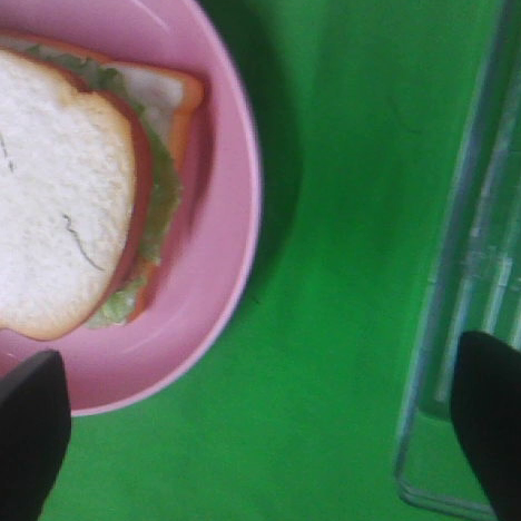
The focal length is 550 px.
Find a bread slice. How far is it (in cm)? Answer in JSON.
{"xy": [16, 165], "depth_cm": 19.8}
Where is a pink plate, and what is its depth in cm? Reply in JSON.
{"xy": [117, 365], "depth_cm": 25.5}
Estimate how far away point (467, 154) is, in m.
0.21
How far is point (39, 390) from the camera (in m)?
0.10
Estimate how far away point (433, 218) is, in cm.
21.8
